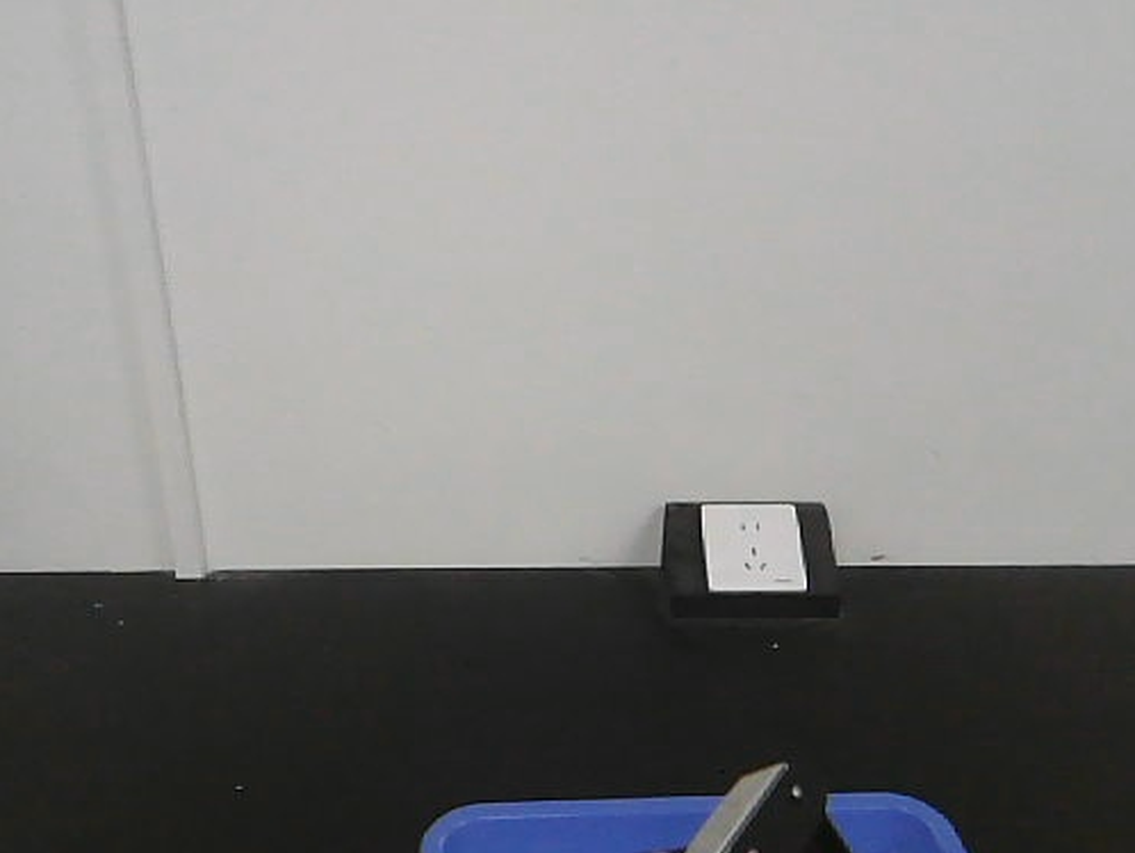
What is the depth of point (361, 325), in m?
0.95
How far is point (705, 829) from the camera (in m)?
0.72
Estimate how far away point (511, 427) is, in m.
0.99
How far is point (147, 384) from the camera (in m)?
0.97
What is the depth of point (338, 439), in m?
0.99
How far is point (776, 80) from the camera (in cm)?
87.9
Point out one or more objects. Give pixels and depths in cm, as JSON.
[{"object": "black socket mounting box", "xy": [723, 562], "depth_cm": 96.9}]
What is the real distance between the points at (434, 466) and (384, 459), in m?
0.04
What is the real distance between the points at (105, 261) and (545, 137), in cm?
38.0
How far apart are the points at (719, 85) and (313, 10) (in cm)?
31.5
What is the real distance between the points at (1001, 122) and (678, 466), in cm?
38.6
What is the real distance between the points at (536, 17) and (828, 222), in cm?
28.5
